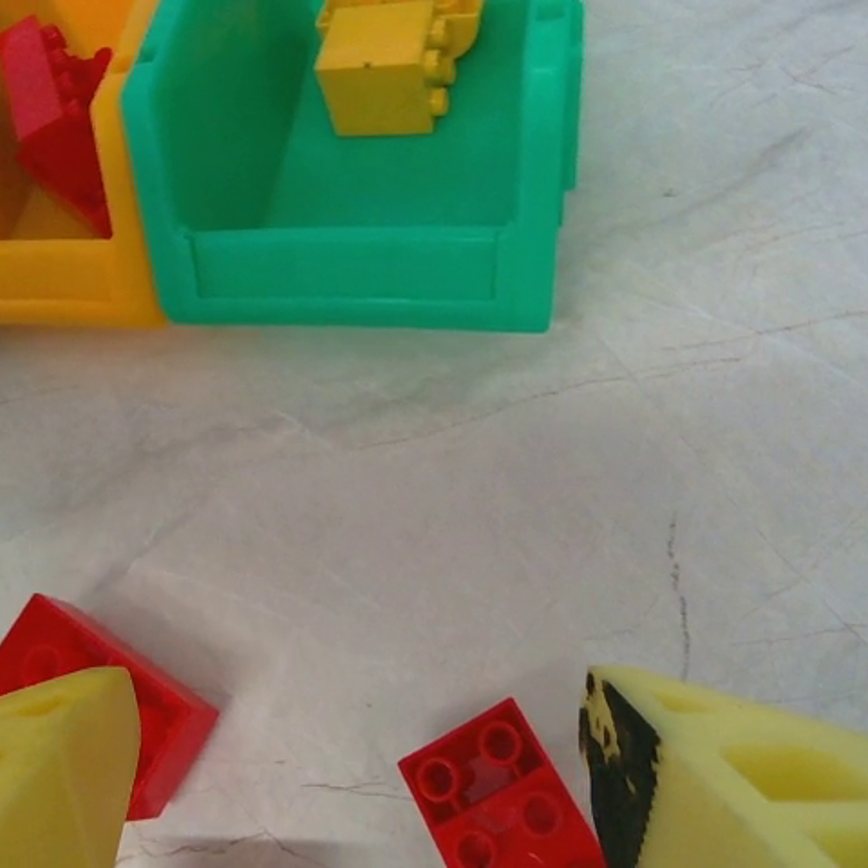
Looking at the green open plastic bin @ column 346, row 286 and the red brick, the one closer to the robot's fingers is the red brick.
